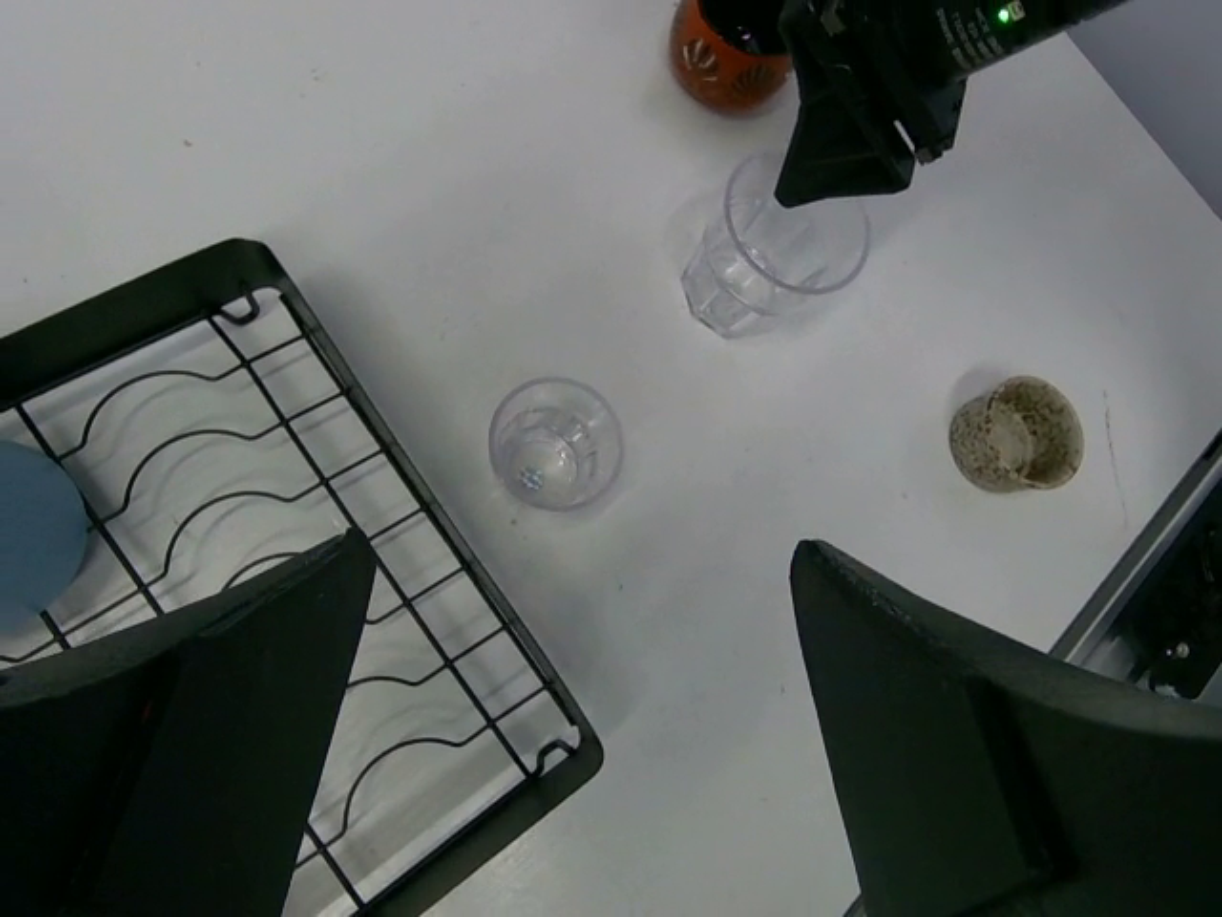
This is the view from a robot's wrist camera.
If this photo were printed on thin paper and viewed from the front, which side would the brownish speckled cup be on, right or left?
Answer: Right.
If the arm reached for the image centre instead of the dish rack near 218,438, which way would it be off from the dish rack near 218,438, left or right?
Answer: Right.
